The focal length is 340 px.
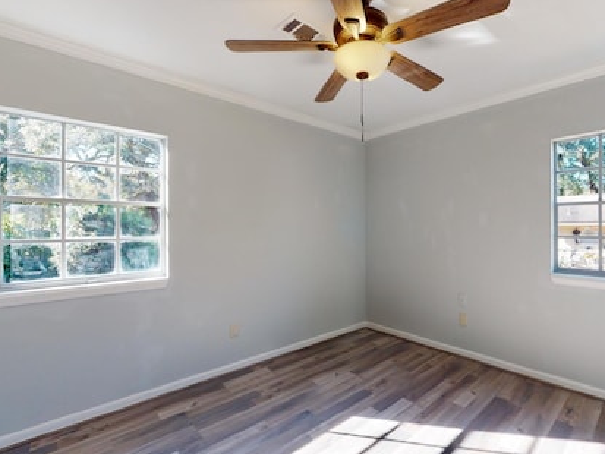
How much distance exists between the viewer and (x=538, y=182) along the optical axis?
2.51m

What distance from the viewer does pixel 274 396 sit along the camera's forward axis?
8.71 feet

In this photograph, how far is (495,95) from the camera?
2697 millimetres

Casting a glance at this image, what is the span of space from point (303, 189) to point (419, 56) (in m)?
1.78

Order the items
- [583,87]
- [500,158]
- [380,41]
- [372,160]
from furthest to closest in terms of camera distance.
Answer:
1. [372,160]
2. [500,158]
3. [583,87]
4. [380,41]

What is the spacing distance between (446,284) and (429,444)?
161cm

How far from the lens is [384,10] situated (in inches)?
68.5

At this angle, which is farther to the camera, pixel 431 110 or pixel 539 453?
pixel 431 110

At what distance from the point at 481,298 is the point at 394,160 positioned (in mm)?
1738

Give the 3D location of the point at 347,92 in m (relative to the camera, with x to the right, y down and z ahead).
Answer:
(0.42, -1.18, 2.88)

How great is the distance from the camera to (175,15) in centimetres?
197

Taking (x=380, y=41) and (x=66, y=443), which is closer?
(x=380, y=41)

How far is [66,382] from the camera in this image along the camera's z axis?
2.46m

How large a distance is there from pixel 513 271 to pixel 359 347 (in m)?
1.69

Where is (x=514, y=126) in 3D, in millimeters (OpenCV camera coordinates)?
(1850, -871, 2631)

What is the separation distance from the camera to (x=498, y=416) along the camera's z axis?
7.09ft

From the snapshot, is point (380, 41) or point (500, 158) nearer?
point (380, 41)

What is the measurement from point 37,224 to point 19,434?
1252mm

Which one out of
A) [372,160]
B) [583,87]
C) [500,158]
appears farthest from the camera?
[372,160]

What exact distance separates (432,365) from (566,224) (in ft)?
5.48

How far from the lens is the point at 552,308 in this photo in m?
2.46

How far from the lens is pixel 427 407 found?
235 cm

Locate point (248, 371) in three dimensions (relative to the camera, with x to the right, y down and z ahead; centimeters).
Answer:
(-43, 125, 309)
